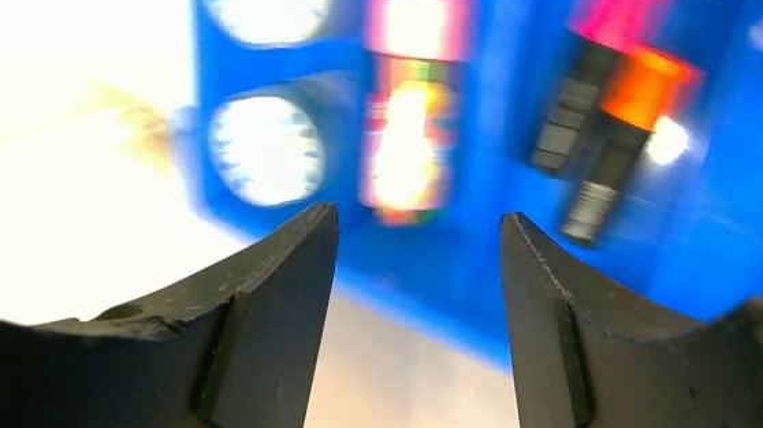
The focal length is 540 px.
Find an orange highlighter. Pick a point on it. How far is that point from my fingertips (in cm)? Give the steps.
Where the fingertips would meet: at (415, 222), depth ≈ 14.9 cm
Orange highlighter: at (651, 85), depth ≈ 23.2 cm
Ahead = object depth - fingertip depth = 23.2 - 14.9 = 8.3 cm
Right of the fingertips ≈ 9.9 cm
Down from the fingertips ≈ -5.0 cm
Straight-line distance = √(ahead² + right² + down²) = √(8.3² + 9.9² + (-5.0)²) = 13.9 cm
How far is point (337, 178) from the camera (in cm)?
28.3
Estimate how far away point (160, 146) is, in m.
0.459
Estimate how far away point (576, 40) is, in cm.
24.5
